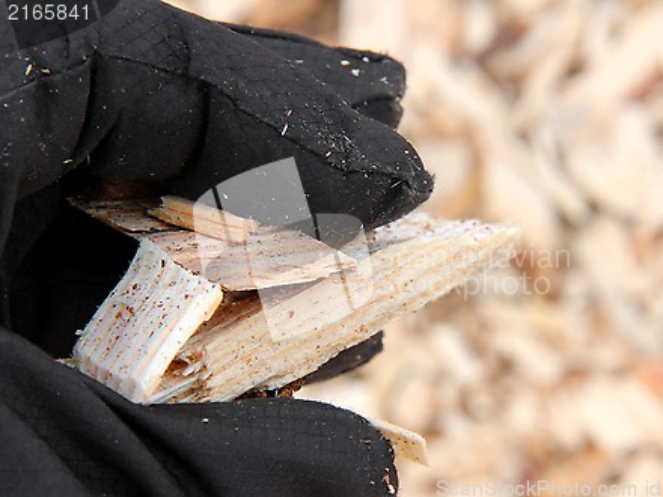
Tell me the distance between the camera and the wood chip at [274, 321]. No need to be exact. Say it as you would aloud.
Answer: twenty-eight centimetres
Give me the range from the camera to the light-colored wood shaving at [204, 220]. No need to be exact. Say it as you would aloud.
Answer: twenty-seven centimetres
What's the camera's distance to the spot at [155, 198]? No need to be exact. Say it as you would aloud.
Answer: twenty-eight centimetres
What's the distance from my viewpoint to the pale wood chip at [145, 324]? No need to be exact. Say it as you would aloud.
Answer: twenty-six centimetres
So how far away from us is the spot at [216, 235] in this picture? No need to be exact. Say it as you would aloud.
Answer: twenty-seven centimetres
